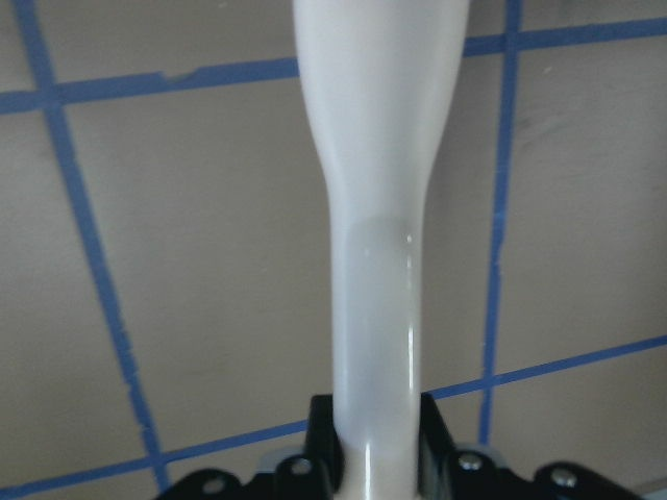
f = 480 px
<question>Which of the point at (134, 159) and the point at (601, 92) is the camera farther from?</question>
<answer>The point at (601, 92)</answer>
<question>depth from camera for the point at (390, 55)
I need it in cm.</question>
<answer>~10.8cm</answer>
<question>Measure the point at (77, 201) to the point at (134, 159), straight line. I need it in cm.</question>
<answer>~3.8cm</answer>
<question>distance from camera to the point at (77, 201) in cm?</question>
<answer>~25.7cm</answer>
